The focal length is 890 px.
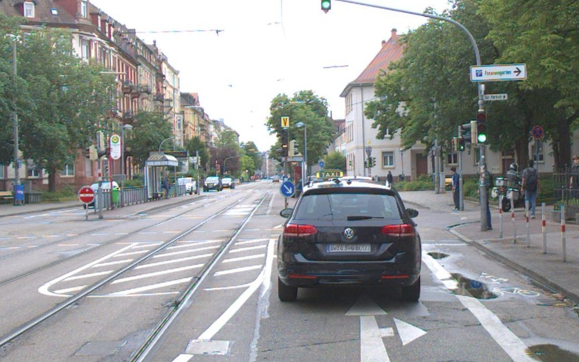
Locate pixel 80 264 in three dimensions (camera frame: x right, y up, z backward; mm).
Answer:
(-3878, -1488, -16990)

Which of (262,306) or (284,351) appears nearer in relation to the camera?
(284,351)

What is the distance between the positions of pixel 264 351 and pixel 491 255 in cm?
1061

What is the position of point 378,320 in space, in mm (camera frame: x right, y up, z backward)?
(996, -1474, -9908)

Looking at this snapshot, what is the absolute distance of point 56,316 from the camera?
10324 millimetres

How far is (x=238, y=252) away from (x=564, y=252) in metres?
6.58

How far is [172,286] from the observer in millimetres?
12909

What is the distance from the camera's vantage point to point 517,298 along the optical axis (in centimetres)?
1159

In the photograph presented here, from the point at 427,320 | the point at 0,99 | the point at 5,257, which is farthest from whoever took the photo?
the point at 0,99

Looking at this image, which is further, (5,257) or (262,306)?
(5,257)

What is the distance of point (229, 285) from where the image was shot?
42.6ft

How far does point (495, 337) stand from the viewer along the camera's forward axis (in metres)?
8.80

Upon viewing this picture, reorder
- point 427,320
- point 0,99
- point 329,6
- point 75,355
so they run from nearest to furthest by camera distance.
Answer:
point 75,355
point 427,320
point 329,6
point 0,99

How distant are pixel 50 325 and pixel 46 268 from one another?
730 centimetres

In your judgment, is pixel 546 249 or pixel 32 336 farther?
pixel 546 249

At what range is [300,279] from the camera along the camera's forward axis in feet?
33.0

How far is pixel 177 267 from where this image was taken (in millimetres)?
15797

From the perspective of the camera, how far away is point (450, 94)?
4294cm

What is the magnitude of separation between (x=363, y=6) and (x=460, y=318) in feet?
49.1

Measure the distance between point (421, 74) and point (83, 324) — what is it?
1399 inches

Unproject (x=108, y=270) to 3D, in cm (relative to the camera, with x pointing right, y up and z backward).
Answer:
(-310, -147, -1570)

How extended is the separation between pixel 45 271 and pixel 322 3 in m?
10.9

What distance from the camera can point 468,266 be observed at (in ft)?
51.2
